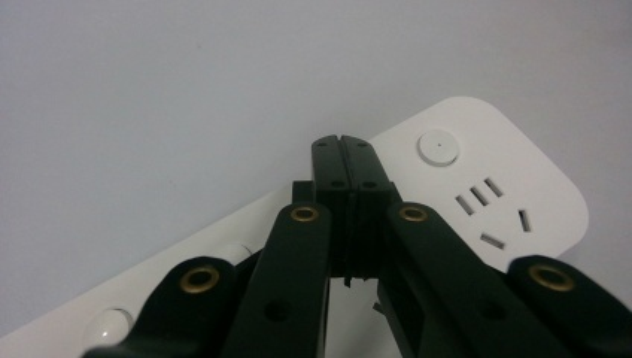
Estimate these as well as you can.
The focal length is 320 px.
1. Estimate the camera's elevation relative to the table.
roughly 13.5cm
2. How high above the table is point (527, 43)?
roughly 0.0cm
